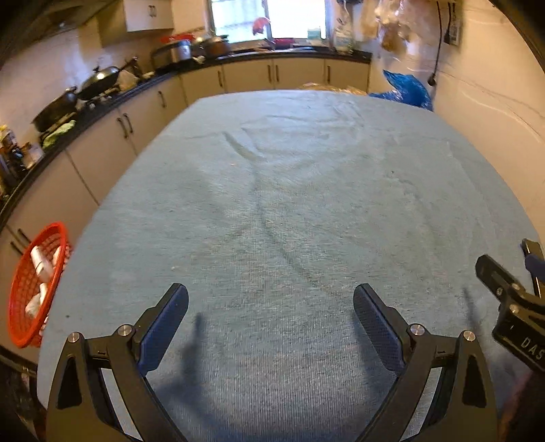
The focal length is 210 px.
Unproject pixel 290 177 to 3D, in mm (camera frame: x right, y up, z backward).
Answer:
(20, 50, -215)

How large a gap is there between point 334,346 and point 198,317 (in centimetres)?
8.9

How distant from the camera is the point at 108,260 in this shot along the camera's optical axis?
0.16m

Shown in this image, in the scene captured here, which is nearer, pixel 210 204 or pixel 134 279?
pixel 134 279

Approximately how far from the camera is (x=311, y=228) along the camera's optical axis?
168mm

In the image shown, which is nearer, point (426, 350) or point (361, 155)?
point (426, 350)

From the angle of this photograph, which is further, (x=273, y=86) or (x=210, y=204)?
(x=273, y=86)

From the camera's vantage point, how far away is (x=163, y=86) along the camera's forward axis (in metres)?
1.06

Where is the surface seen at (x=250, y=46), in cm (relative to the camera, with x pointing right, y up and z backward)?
(-18.7, 169.4, -142.3)

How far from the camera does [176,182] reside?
224 mm

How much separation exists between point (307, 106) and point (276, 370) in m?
0.43

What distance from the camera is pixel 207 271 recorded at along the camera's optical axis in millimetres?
147

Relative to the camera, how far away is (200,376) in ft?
0.32

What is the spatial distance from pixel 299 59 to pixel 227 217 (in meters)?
1.52

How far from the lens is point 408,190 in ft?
0.64

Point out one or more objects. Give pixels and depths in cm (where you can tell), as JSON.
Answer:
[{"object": "red plastic mesh basket", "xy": [20, 306]}, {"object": "light-blue woven cloth", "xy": [290, 204], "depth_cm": 18.8}]

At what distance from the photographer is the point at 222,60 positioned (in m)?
1.15

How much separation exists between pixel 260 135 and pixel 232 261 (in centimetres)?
20.8
